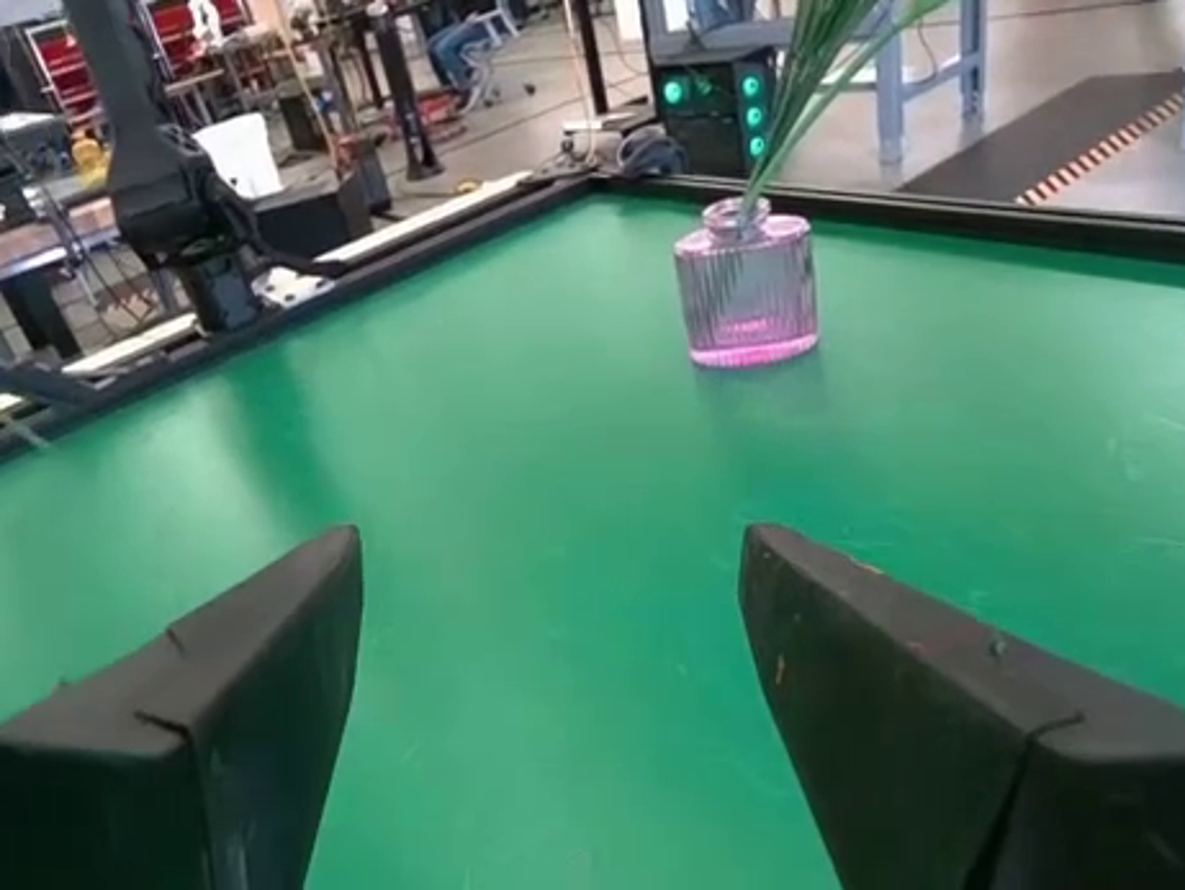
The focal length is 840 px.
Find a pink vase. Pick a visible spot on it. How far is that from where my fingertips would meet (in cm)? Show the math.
Where the fingertips would meet: at (560, 562), depth ≈ 10.9 cm
Pink vase: at (744, 258), depth ≈ 42.5 cm
Ahead = object depth - fingertip depth = 42.5 - 10.9 = 31.6 cm
Right of the fingertips ≈ 12.5 cm
Down from the fingertips ≈ -10.1 cm
Distance = √(ahead² + right² + down²) = √(31.6² + 12.5² + (-10.1)²) = 35.5 cm
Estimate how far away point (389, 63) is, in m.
4.771
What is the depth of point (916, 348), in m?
0.423
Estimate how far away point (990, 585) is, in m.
0.280
